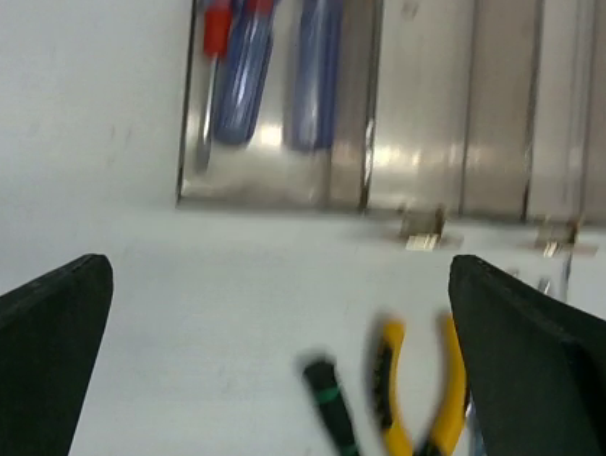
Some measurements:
Out of point [148, 123] and point [447, 243], the one further from the camera is point [447, 243].
A string stretched from point [495, 126] to point [368, 368] would measure 14.8 cm.
Between point [603, 333] and point [353, 36], the one closer to the camera is point [603, 333].
The estimated distance from point [353, 36] to point [447, 243] is 12.0 cm.
Measured from the camera, point [495, 126] is 30.8 cm away.
From point [112, 381] to point [603, 333] it is 23.3 cm.
